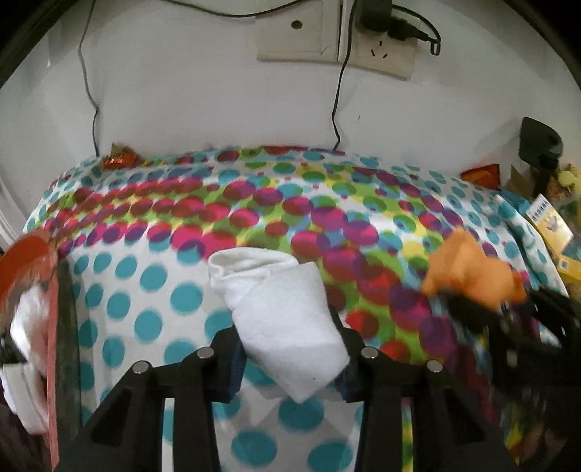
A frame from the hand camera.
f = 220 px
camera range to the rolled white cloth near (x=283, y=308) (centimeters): 8.9
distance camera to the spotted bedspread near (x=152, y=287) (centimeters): 14.1
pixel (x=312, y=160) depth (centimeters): 24.1
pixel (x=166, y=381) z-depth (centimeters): 6.1
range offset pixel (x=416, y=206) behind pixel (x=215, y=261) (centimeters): 8.5
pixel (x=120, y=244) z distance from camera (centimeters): 16.5
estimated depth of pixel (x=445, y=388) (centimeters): 4.8
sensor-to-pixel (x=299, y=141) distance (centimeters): 25.4
